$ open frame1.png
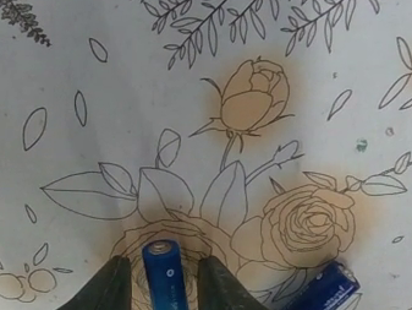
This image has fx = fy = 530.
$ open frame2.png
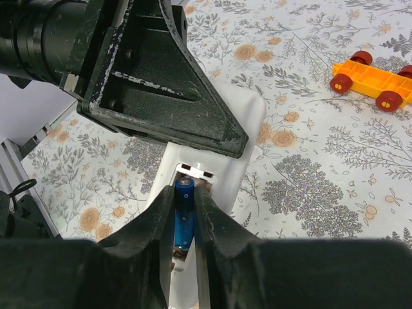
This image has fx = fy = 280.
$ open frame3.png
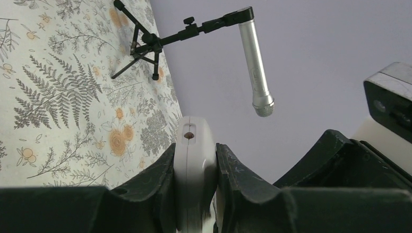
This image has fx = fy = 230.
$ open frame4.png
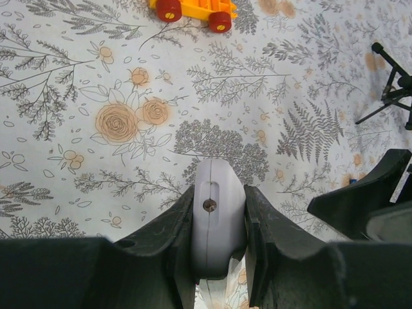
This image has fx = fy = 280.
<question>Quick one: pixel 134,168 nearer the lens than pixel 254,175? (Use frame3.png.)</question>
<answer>no</answer>
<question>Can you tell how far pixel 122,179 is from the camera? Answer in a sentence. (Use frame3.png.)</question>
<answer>Pixel 122,179 is at a depth of 14.4 inches.</answer>
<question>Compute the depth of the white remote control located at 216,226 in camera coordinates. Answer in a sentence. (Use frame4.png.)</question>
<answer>The white remote control located at 216,226 lies at roughly 4.0 inches from the camera.</answer>
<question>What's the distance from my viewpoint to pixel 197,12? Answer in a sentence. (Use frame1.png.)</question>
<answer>The range from the camera to pixel 197,12 is 5.0 inches.</answer>
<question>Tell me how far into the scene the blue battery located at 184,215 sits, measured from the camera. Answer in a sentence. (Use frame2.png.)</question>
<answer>Relative to the camera, the blue battery located at 184,215 sits at a depth of 5.7 inches.</answer>
